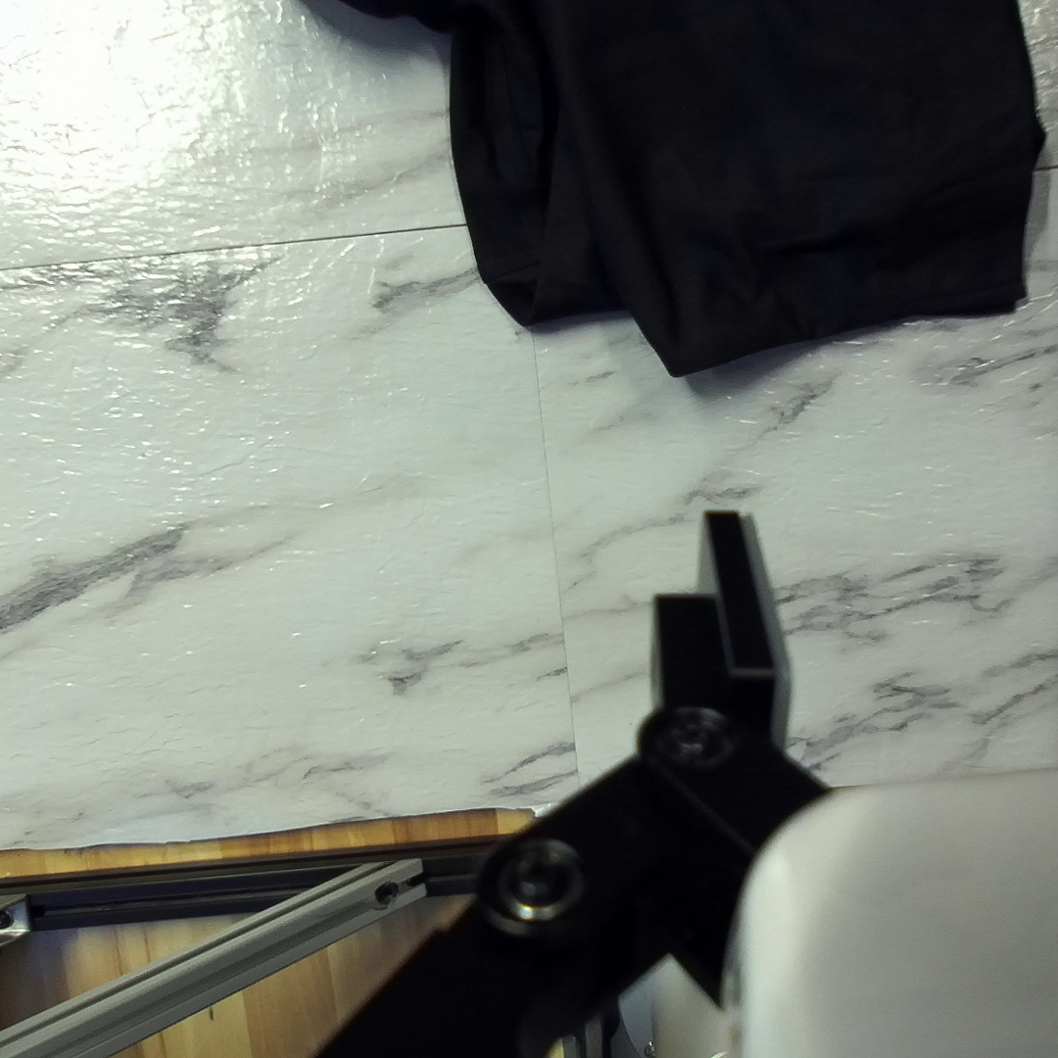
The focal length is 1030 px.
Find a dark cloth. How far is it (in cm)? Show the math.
Pixel: (742, 160)
Opposite edges: (459, 187), (1030, 187)
Apparent size = 1030 − 459 = 571 px
True size ≈ 24.7 cm
Depth = focal length × true size / apparent size = 1030 × 24.7 / 571 = 44.6 cm
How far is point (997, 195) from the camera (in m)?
0.449
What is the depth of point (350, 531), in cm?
47.5
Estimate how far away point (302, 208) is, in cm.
45.3
